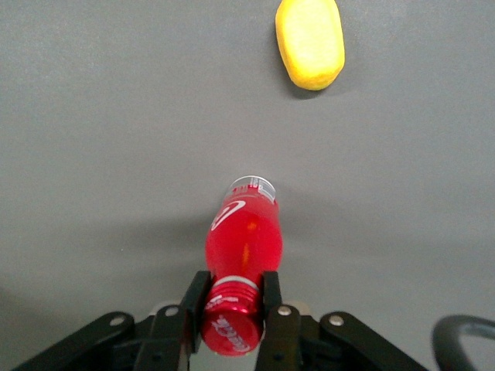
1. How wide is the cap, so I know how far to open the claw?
Approximately 24 millimeters
